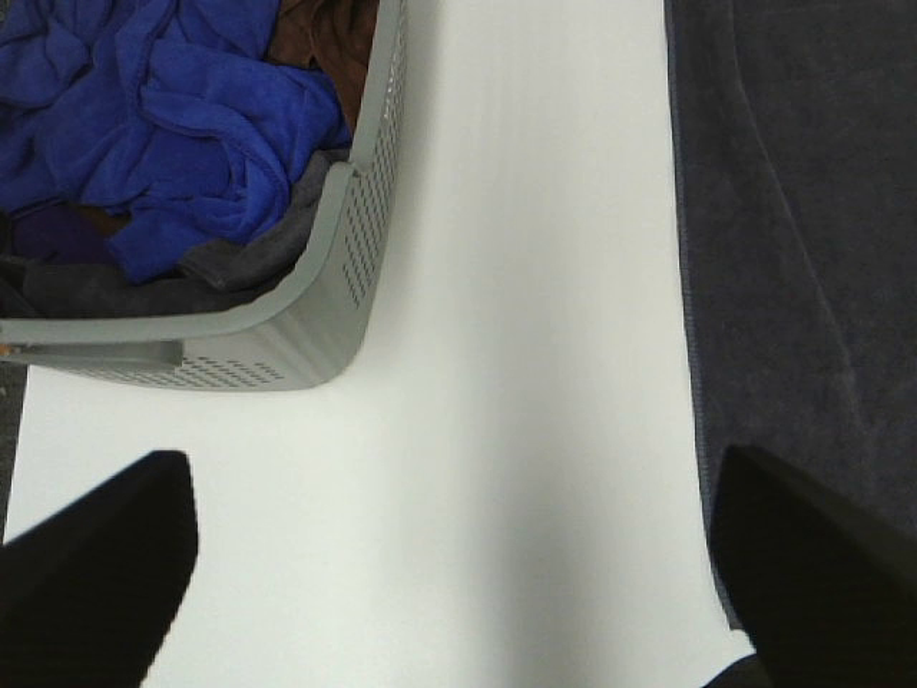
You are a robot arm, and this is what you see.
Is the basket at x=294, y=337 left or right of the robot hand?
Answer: Left
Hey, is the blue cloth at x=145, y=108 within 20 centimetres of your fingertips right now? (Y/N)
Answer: N
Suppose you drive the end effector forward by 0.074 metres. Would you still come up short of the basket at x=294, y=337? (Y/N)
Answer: Y
